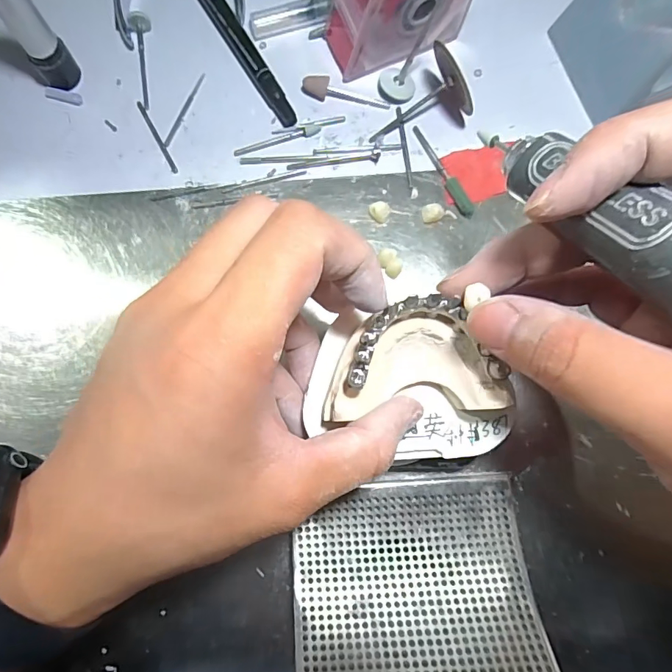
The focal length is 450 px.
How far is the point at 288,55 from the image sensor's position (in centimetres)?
24.6

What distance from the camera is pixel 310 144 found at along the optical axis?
0.236 meters

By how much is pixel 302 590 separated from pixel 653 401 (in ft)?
0.473

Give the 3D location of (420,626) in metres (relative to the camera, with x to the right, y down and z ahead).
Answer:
(0.033, 0.117, 0.175)

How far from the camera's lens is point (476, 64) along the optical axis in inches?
9.84

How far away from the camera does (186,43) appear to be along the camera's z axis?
0.241m

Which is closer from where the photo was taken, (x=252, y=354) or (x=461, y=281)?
(x=252, y=354)

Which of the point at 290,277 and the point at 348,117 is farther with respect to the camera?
the point at 348,117

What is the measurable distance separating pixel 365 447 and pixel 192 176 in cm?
16.7

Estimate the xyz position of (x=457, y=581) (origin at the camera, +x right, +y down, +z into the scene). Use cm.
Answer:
(5.0, 10.4, 18.6)

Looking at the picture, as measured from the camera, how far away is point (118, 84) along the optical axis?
0.235 m

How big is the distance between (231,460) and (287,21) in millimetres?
234

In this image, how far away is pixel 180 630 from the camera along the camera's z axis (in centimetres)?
19.1

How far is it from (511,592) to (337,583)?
7.2 cm

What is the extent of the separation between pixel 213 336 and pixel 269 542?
129 millimetres

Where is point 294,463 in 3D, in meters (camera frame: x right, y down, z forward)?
(-0.013, 0.039, 0.132)

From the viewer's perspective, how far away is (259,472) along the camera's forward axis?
12.5 centimetres

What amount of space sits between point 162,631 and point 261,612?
0.155ft

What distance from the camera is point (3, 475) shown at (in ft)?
0.407

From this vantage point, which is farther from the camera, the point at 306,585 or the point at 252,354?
the point at 306,585

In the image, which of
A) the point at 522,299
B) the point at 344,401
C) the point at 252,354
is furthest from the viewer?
the point at 344,401

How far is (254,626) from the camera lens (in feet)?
0.636

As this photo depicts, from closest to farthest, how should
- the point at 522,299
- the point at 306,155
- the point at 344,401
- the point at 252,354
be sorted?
the point at 252,354, the point at 522,299, the point at 344,401, the point at 306,155
